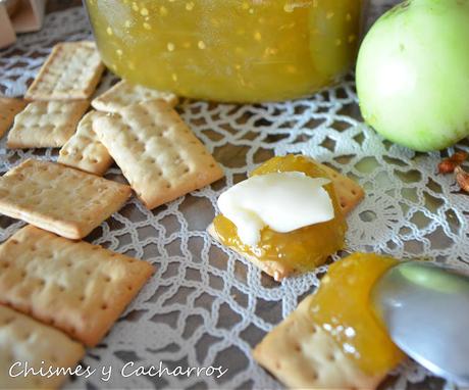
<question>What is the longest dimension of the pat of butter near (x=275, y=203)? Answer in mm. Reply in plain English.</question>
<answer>Roughly 40 mm at its longest.</answer>
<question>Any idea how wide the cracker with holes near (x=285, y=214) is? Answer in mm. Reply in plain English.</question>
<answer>Around 42 mm across.</answer>
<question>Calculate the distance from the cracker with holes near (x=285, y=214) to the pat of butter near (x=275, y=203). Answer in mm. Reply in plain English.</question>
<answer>roughly 6 mm</answer>
